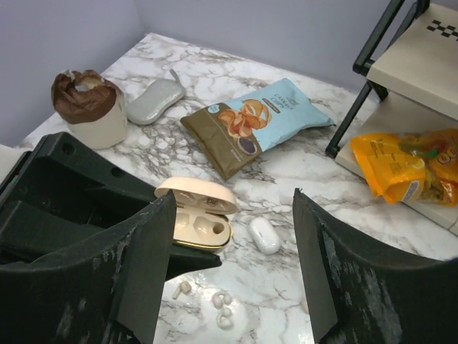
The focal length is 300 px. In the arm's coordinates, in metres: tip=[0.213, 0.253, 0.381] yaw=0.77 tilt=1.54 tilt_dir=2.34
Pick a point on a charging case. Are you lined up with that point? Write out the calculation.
Charging case: at (203, 202)
Spot straight below the gripper: (250, 330)
Offset right in the picture ~ -0.023 m
Offset up in the picture ~ 0.025 m
Picture right, in the arm's axes = (cos(yaw), sin(yaw)) = (cos(0.77), sin(0.77)) = (0.718, 0.696)
Picture up, in the arm's axes = (-sin(yaw), cos(yaw)) = (-0.696, 0.718)
Move = offset right * picture right + offset up * picture up = -0.023 * (0.718, 0.696) + 0.025 * (-0.696, 0.718) = (-0.034, 0.002) m
Goal = tip + move = (0.213, 0.253) + (-0.034, 0.002) = (0.179, 0.255) m
Length of the move = sqrt((-0.034)**2 + 0.002**2) = 0.034 m
Lined up (within 0.02 m)? 0.034 >= 0.02, so no
